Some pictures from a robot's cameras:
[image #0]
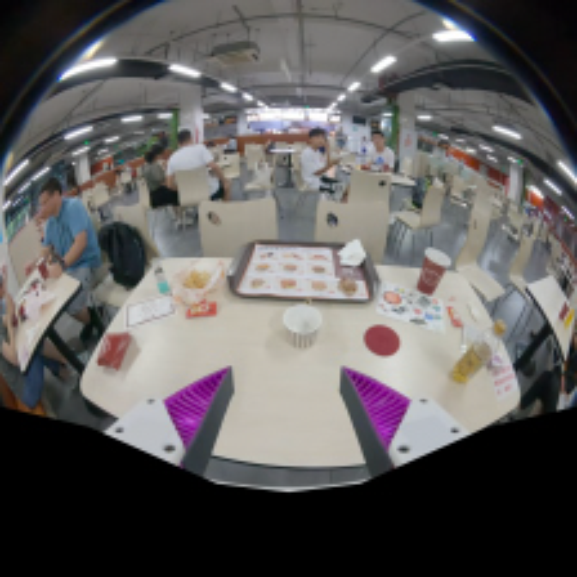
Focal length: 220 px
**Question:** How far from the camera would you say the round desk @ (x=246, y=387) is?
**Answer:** It's 0.398 metres away.

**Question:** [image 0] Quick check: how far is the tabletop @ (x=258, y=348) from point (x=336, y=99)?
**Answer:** I get 8.048 metres.

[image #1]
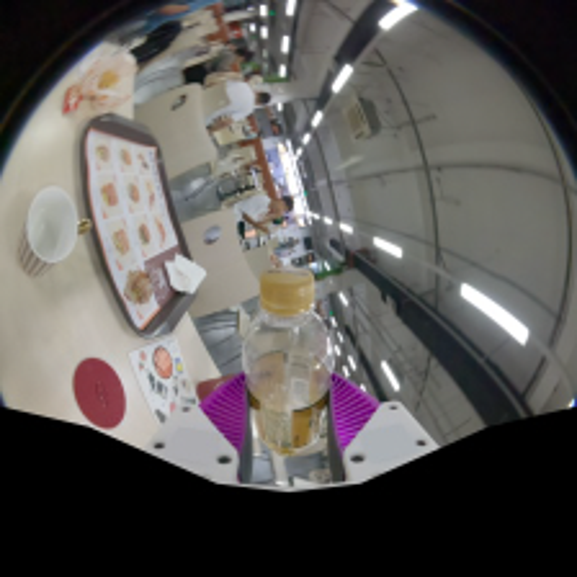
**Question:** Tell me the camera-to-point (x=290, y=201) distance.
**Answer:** 2.526 metres from the camera.

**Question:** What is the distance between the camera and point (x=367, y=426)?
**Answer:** Its depth is about 0.077 metres.

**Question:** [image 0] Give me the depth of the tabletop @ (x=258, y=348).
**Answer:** 0.472 metres.

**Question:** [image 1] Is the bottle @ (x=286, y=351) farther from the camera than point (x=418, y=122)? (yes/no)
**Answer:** No.

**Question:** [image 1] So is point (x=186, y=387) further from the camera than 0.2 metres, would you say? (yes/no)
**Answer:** Yes.

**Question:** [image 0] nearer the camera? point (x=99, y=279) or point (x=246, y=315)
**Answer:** point (x=246, y=315)

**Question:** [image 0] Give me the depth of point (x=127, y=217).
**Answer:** Roughly 1.073 metres.

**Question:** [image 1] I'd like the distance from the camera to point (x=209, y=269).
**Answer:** Its depth is about 0.717 metres.

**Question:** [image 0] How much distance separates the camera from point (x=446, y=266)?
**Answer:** I'd estimate 0.529 metres.

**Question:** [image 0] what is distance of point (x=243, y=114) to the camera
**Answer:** The depth is 5.643 metres.

